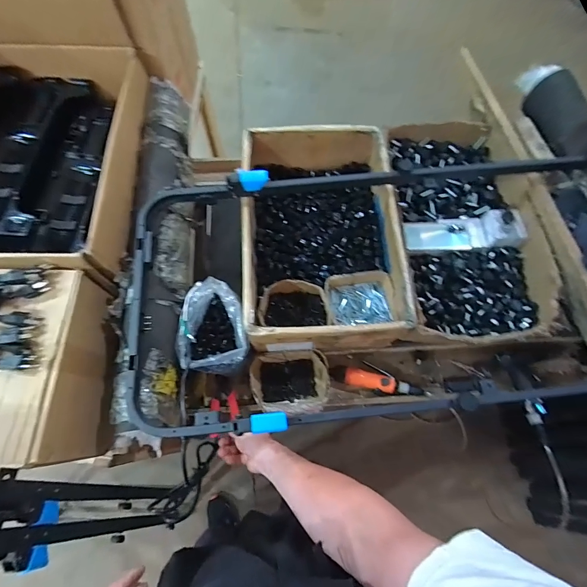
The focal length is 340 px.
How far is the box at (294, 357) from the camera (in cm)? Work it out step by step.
Edge pixels: (249, 382), (330, 382)
True size across the line of sight ≈ 18.4 cm
Size in pixels = 330 - 249 = 81 px
Depth = focal length * true size / size in pixels = 340 * 18.4 / 81 = 77.2 cm
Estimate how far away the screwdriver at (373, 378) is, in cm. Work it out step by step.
Edge pixels: (329, 373), (429, 393)
True size across the line of sight ≈ 24.5 cm
Size in pixels = sqrt((429 - 329)^2 + (393 - 373)^2) = 102 px
Depth = focal length * true size / size in pixels = 340 * 24.5 / 102 = 81.7 cm
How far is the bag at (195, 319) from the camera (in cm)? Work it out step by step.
Edge pixels: (212, 277), (212, 374)
True size across the line of sight ≈ 20.6 cm
Size in pixels = 374 - 277 = 97 px
Depth = focal length * true size / size in pixels = 340 * 20.6 / 97 = 72.2 cm
